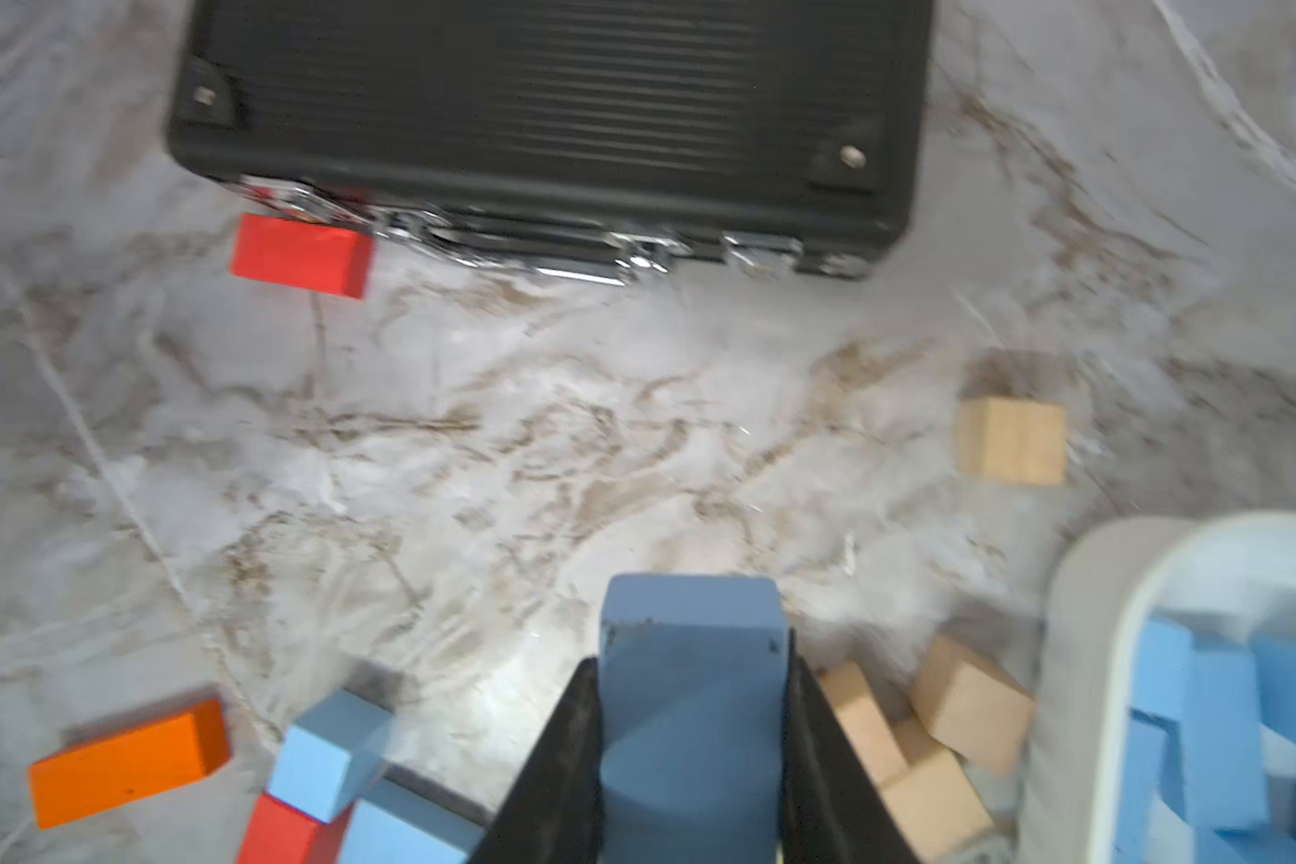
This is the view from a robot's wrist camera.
<question>If this photo were mirrored by mistake, on which side of the matte light-blue rectangular bar block located at (696, 636) would the orange bar located at (157, 757) appear, left or right?</question>
<answer>right</answer>
<question>Would the matte light-blue rectangular bar block located at (696, 636) need a longer hook than the orange bar located at (157, 757) to pull it in to the camera?</question>
<answer>no</answer>
<question>If I nudge the blue block located at (334, 744) closer to the matte light-blue rectangular bar block located at (696, 636), which way does it travel in the photo, right or left?</question>
<answer>right</answer>
<question>From which side should air be blown at the orange bar located at (157, 757) to move it away from the photo's middle, right or left?</question>
<answer>right</answer>
